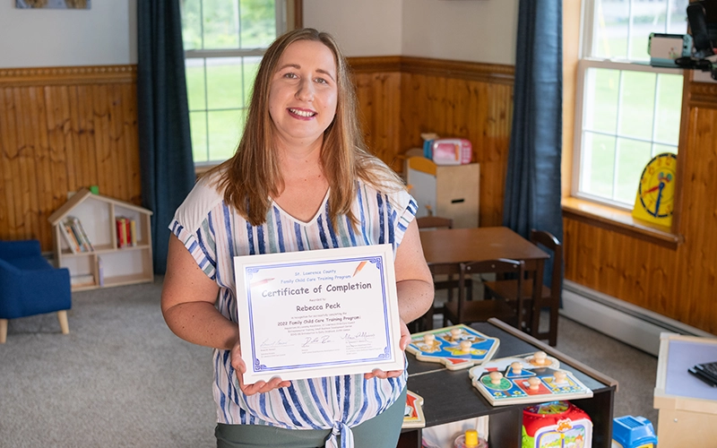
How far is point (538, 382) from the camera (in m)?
2.568
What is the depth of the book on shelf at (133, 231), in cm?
595.5
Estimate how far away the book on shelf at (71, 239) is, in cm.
571.5
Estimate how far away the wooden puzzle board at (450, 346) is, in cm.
288.9
